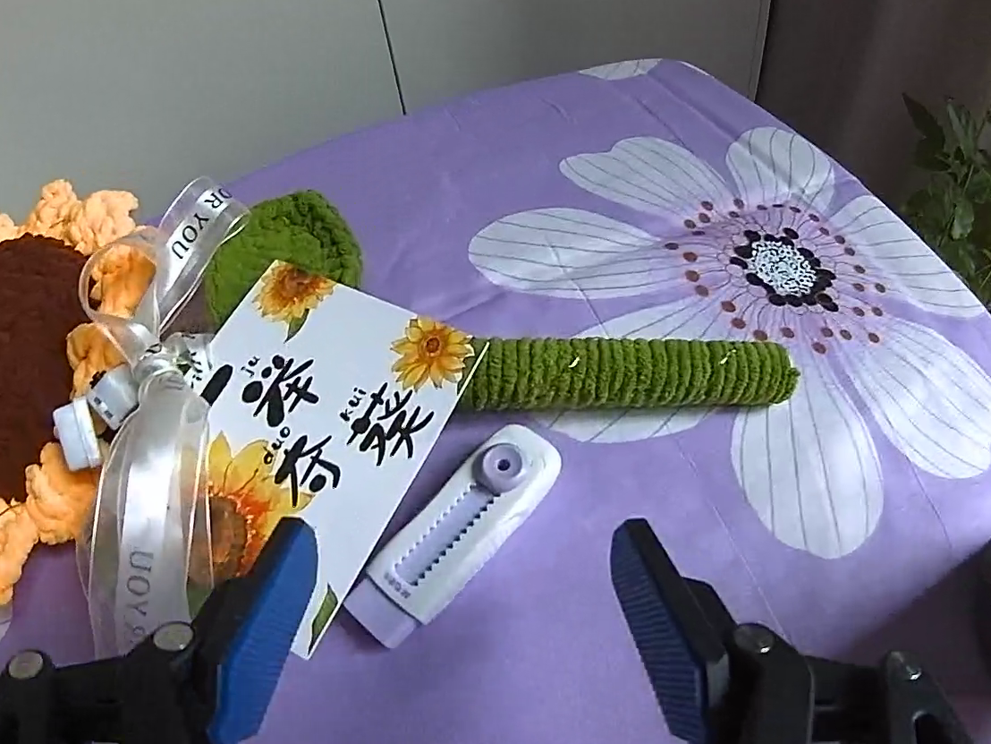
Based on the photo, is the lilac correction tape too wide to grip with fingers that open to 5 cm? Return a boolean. false
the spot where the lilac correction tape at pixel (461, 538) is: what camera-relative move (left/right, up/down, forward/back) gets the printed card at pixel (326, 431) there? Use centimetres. 4.0 to the right, 3.0 down, 0.8 back
